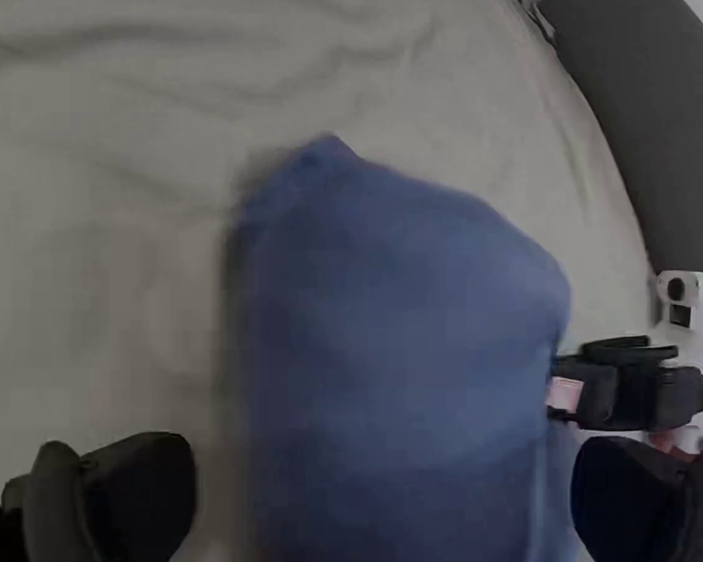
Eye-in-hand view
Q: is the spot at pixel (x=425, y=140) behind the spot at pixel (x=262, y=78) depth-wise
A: yep
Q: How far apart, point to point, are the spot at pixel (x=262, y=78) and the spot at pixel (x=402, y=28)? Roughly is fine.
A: 17 cm
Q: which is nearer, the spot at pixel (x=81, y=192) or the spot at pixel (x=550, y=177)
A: the spot at pixel (x=81, y=192)
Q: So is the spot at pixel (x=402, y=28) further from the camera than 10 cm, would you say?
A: yep
